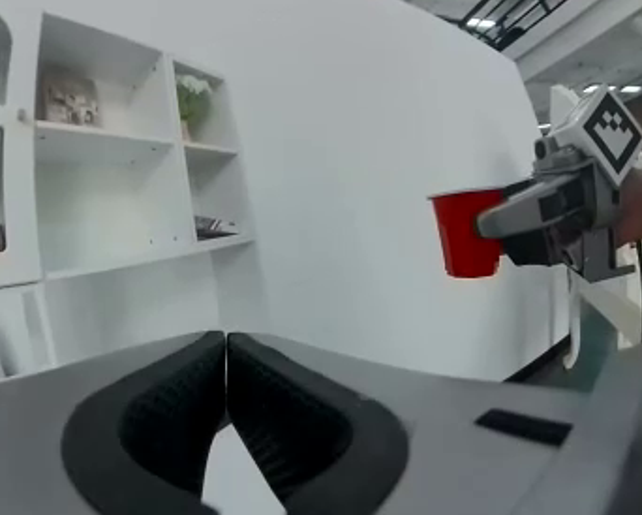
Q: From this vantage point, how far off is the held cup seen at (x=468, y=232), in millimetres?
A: 251 mm
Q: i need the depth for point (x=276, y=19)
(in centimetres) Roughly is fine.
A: 116 cm
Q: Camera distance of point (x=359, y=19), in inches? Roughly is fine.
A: 53 in
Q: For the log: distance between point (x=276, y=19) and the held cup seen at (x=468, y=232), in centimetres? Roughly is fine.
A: 154 cm
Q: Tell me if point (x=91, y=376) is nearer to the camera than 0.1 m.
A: Yes
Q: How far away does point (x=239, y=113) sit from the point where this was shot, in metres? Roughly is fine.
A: 1.10 m
